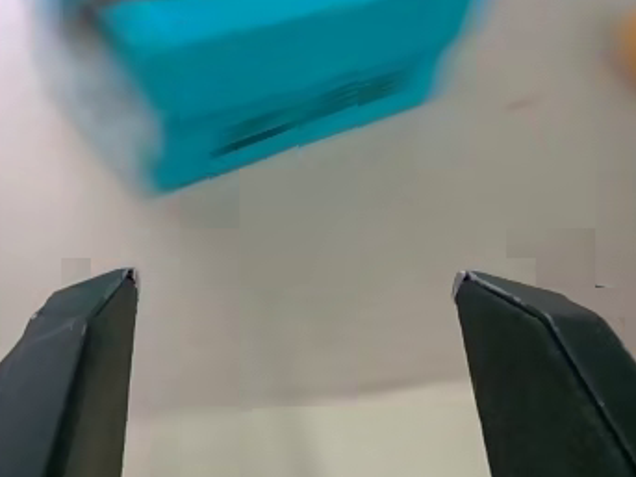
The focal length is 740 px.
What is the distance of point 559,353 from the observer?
0.250ft

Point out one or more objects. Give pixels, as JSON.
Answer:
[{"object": "blue box", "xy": [258, 34]}]

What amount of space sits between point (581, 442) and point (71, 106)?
407 millimetres

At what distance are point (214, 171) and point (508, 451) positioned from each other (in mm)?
341

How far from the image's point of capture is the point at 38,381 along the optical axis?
0.067 m

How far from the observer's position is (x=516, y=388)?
85 mm

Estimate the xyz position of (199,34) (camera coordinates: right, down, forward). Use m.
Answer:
(-0.057, -0.098, 0.350)

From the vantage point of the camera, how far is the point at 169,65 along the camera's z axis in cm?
34.2

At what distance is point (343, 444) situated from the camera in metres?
0.302

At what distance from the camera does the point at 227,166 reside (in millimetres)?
416

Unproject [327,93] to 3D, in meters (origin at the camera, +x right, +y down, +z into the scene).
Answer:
(0.004, -0.085, 0.437)

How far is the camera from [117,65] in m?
0.358

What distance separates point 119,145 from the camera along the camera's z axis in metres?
0.399
